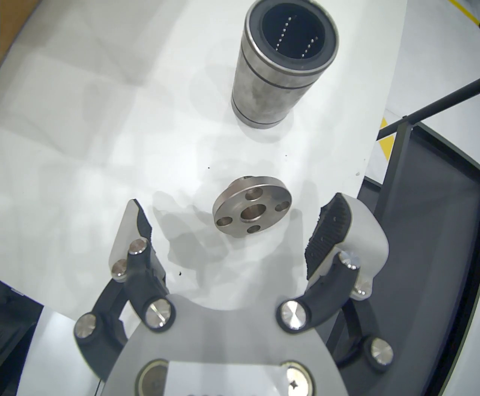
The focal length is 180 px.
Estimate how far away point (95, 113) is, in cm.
14.2
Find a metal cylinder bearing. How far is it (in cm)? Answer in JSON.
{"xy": [282, 62], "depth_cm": 8.5}
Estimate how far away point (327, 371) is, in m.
0.046
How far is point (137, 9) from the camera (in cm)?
14.9
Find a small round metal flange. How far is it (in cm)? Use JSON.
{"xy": [250, 212], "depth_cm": 11.7}
